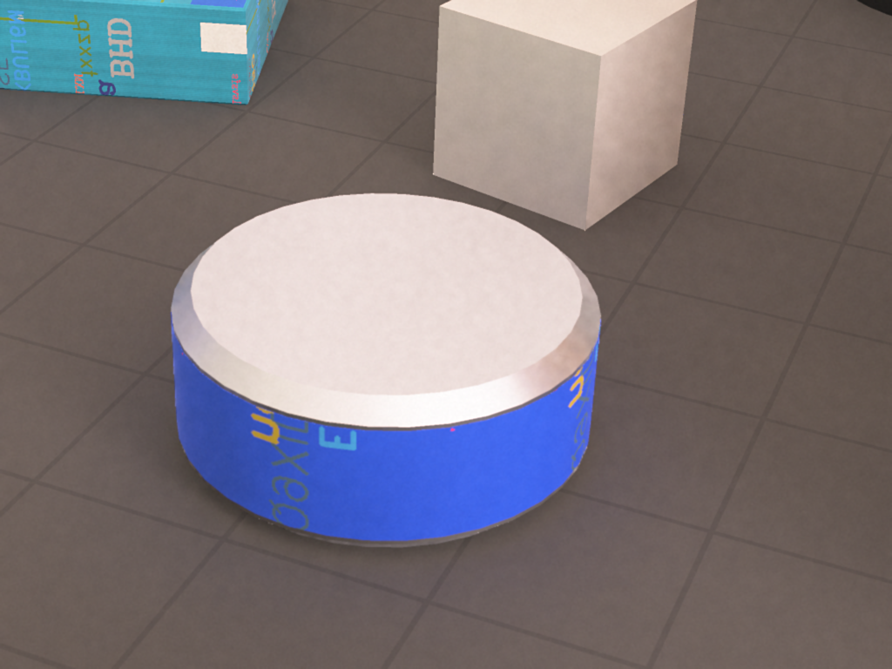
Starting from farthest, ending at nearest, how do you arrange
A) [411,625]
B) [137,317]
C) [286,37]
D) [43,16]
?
[286,37] → [43,16] → [137,317] → [411,625]

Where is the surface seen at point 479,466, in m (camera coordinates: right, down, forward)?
(0.006, 0.024, 0.322)

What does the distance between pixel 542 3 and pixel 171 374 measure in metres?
0.139

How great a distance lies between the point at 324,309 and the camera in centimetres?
33.7

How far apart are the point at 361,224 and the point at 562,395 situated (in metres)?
0.065

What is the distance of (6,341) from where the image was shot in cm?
38.7

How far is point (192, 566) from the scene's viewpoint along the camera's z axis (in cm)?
32.5

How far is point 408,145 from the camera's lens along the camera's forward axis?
0.477 metres

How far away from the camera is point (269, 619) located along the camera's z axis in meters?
0.314

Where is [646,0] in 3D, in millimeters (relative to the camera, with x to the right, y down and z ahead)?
(51, -85, 445)

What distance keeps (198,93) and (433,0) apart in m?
0.107

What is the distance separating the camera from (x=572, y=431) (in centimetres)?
33.9

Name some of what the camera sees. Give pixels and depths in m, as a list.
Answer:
- can [384, 368]: 0.320 m

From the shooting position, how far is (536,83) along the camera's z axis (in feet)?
1.408

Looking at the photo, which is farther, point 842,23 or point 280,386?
point 842,23

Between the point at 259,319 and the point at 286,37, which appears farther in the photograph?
the point at 286,37

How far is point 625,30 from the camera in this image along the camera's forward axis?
42.8 cm

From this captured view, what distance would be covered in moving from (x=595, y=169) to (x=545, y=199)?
17mm
